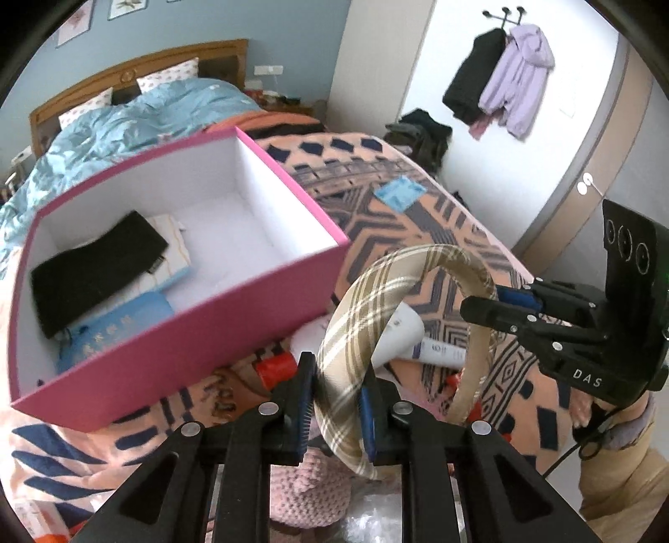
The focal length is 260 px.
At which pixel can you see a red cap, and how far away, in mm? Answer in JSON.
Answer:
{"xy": [276, 368], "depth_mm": 187}

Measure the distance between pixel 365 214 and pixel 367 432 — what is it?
32.0 centimetres

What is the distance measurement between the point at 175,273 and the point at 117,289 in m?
0.067

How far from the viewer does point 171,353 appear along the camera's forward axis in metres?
0.138

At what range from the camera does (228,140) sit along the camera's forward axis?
25.1 cm

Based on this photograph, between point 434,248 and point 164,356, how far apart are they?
165 mm

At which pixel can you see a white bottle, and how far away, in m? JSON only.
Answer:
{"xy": [397, 334], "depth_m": 0.208}

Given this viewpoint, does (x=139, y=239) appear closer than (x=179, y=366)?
No

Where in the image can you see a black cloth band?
(96,272)

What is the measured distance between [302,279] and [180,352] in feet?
0.315

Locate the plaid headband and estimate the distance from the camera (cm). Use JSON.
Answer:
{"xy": [356, 355], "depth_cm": 9.6}

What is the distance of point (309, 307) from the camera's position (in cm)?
21.2

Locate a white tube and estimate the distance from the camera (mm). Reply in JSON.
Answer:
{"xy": [443, 353], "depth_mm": 237}

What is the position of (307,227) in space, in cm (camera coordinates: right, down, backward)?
(-2.3, -5.6, -20.6)

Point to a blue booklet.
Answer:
(113,330)

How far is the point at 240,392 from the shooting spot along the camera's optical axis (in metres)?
0.187

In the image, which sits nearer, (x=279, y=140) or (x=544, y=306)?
(x=544, y=306)

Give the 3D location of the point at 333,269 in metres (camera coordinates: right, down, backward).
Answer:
(-0.002, -0.019, -0.186)

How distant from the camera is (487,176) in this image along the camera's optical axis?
111.6cm

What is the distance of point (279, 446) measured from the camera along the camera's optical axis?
66 mm

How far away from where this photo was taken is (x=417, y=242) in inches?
13.29

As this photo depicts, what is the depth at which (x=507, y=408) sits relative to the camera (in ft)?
0.760

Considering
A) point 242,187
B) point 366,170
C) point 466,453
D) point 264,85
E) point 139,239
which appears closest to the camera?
point 466,453
